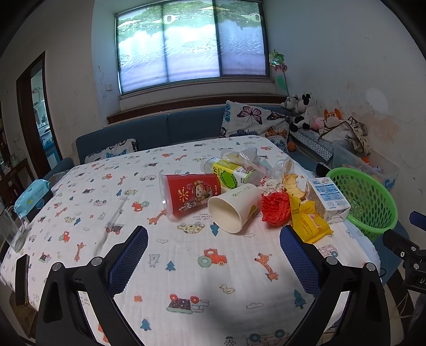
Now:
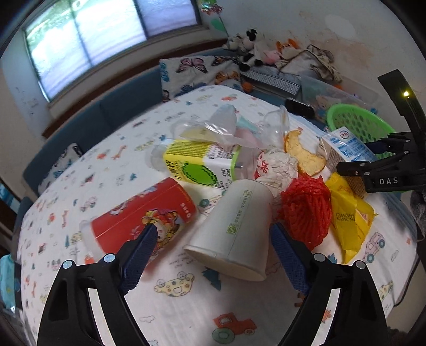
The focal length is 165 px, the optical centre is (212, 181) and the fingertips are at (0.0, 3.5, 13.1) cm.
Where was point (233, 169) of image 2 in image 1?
[246, 179]
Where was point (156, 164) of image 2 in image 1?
[206, 170]
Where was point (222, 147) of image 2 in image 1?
[245, 167]
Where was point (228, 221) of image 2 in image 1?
[234, 192]
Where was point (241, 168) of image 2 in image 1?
[250, 179]
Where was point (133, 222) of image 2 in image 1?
[189, 181]
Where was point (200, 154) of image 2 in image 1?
[233, 168]
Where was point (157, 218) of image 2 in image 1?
[201, 185]
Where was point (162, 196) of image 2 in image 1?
[207, 177]
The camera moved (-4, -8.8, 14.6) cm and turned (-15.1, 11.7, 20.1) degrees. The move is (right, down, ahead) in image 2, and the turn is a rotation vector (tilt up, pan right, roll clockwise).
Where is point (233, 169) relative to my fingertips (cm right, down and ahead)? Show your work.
In image 1: (246, 179)
Lens distortion: small
Corrected for the turn = (246, 179) rotated by (15.1, -11.7, -20.1) degrees = (203, 129)
Parallax in y = 129 - 169 = -40 px
Pixels from centre = 129 - 181 = -52 px
Depth = (focal length * move down - pixels from centre * move ahead) / parallax = (165 * (-8.8) - (-52) * 14.6) / (-40) = (-1452 - (-759.2)) / (-40) = -692.8 / (-40) = 17.3 cm
Right of the camera = (x - centre x) * depth / focal length = (233 - 212) * 17.3 / 165 = 2.2 cm
Down from the camera = (y - centre y) * depth / focal length = (169 - 181) * 17.3 / 165 = -1.3 cm
From the fingertips = (right, down, depth) - fingertips = (2.2, -1.3, 17.3) - (0.0, 3.5, 13.1) = (2.2, -4.8, 4.2) cm
If I closed now, would that point be between the fingertips? no
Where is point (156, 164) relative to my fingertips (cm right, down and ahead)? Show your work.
In image 1: (206, 170)
Lens distortion: small
Corrected for the turn = (206, 170) rotated by (15.1, -11.7, -20.1) degrees = (159, 133)
Parallax in y = 133 - 164 = -31 px
Pixels from centre = 133 - 181 = -48 px
Depth = (focal length * move down - pixels from centre * move ahead) / parallax = (165 * (-8.8) - (-48) * 14.6) / (-31) = (-1452 - (-700.8)) / (-31) = -751.2 / (-31) = 24.2 cm
Right of the camera ≈ -8.7 cm
Down from the camera ≈ -2.6 cm
From the fingertips = (right, down, depth) - fingertips = (-8.7, -2.6, 24.2) - (0.0, 3.5, 13.1) = (-8.7, -6.1, 11.1) cm
If I closed now, would that point be between the fingertips? no
